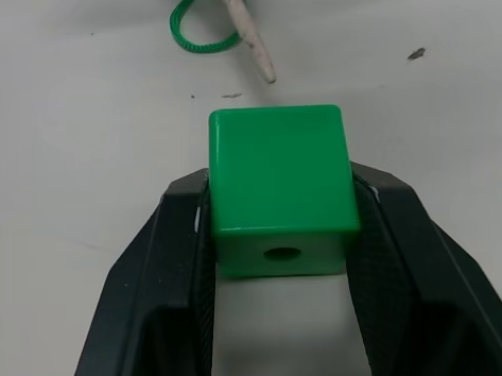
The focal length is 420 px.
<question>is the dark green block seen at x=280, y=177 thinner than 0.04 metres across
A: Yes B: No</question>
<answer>A</answer>
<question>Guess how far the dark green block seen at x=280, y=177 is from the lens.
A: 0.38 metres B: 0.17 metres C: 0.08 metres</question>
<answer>C</answer>
